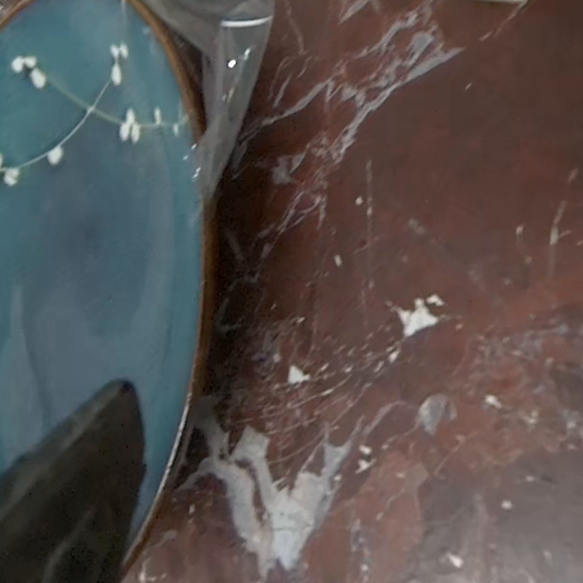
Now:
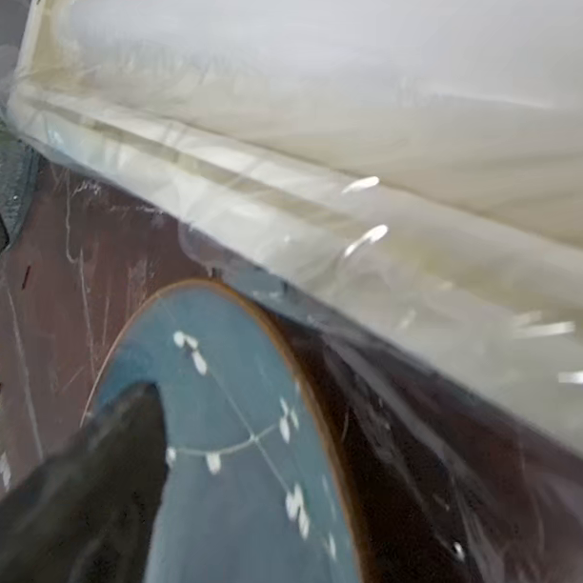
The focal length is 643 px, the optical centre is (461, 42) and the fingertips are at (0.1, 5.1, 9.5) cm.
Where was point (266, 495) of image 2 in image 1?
[104, 141]
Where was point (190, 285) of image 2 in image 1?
[30, 2]
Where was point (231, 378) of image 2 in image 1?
[67, 71]
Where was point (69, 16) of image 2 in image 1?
out of view
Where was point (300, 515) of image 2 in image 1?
[132, 130]
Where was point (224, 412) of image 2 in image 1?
[62, 107]
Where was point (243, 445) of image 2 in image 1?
[81, 123]
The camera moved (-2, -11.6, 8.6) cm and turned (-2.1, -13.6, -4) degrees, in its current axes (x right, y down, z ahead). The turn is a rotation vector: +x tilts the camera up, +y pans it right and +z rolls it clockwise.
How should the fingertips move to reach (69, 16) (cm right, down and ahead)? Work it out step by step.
Same point in image 1: out of view, so can't triangulate
Estimated depth ~ 27.0 cm
Right of the camera = (x - centre x) * depth / focal length = (69 - 461) * 27.0 / 643 = -16.5 cm
Down from the camera = (y - centre y) * depth / focal length = (16 - 42) * 27.0 / 643 = -1.1 cm
From the fingertips = (right, down, depth) - fingertips = (-16.5, -1.1, 27.0) - (0.1, 5.1, 9.5) = (-16.6, -6.2, 17.5) cm
Between the fingers? no
